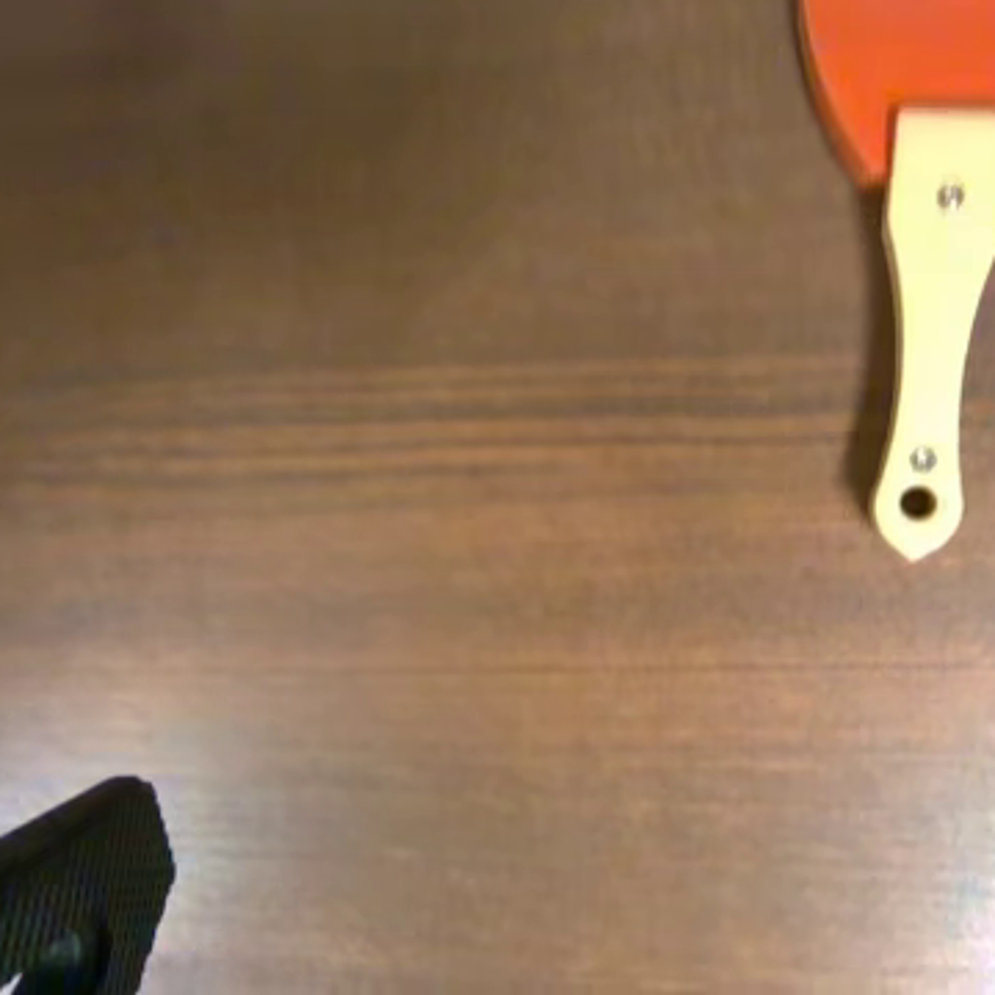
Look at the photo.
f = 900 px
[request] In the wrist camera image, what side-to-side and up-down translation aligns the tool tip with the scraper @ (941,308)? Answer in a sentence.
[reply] Aligning the claw with the scraper @ (941,308) in the gripper's own frame takes 4.0 in to the right and 0.5 in up.
